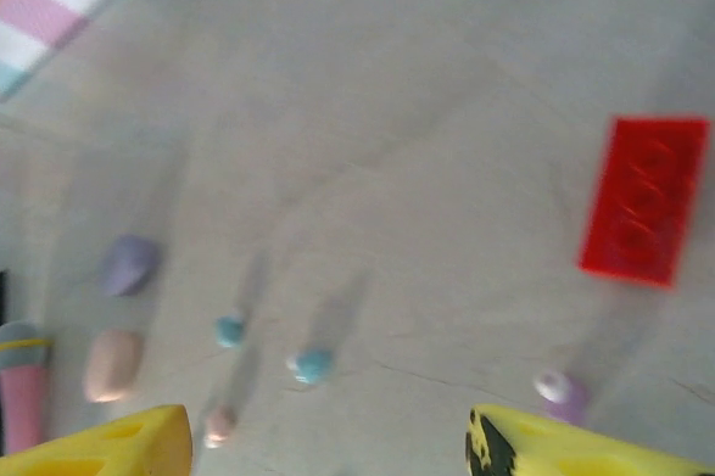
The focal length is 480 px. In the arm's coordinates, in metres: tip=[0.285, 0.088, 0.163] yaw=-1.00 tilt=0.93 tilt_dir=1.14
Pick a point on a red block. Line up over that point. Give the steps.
Red block: pixel (654, 162)
Going straight down, the gripper lands at: (530, 404)
Error right in the image ≈ 0.063 m
Error up in the image ≈ 0.089 m
Image right, in the arm's axes = (cos(yaw), sin(yaw)) = (cos(-1.00), sin(-1.00)) = (0.540, -0.841)
Image up, in the arm's axes = (-sin(yaw), cos(yaw)) = (0.841, 0.540)
Move = error right · image right + error up · image up = 0.063 · (0.540, -0.841) + 0.089 · (0.841, 0.540) = (0.109, -0.005) m
Target = tip + move = (0.285, 0.088) + (0.109, -0.005) = (0.394, 0.083) m
Distance to move = √(0.109² + (-0.005)²) = 0.109 m
Lined up before the move (within 0.02 m)? 0.109 ≥ 0.02, so no
